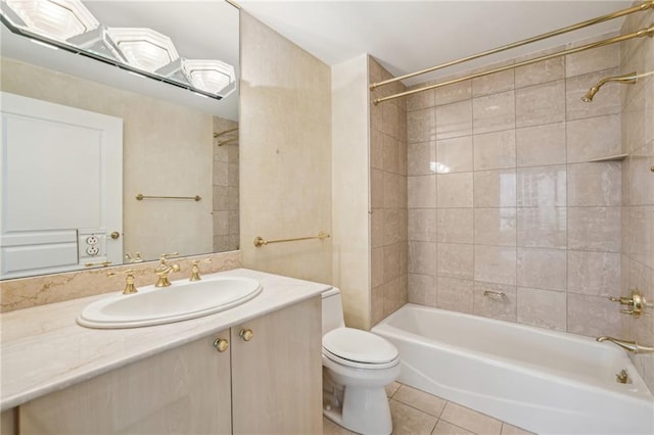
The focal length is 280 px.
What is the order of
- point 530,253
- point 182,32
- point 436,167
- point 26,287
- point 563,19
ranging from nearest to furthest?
point 26,287 → point 182,32 → point 563,19 → point 530,253 → point 436,167

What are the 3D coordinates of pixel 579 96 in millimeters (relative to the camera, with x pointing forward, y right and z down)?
(1899, 1719, -823)

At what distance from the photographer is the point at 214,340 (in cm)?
80

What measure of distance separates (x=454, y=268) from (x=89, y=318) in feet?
7.80

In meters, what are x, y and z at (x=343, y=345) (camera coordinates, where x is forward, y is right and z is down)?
(1.64, 0.10, 0.75)

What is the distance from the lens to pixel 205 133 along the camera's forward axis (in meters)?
1.45

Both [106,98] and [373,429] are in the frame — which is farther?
[373,429]

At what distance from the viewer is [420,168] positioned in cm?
253

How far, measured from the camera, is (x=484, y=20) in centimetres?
170

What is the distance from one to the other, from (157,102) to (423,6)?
1.49m

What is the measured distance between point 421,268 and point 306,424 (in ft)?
5.77

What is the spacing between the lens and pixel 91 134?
1055mm

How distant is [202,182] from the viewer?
1.44 metres

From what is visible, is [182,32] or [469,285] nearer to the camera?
[182,32]

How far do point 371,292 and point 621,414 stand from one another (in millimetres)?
1359

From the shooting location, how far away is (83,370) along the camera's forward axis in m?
0.57

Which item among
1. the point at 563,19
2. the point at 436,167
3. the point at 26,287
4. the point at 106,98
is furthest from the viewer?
the point at 436,167

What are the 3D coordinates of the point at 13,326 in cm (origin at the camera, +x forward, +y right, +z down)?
(78, -88, 30)

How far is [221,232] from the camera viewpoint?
150cm

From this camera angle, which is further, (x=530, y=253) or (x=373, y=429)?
(x=530, y=253)

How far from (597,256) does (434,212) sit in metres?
1.09

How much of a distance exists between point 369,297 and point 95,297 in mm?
1604

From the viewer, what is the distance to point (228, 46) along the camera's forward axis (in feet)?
5.08
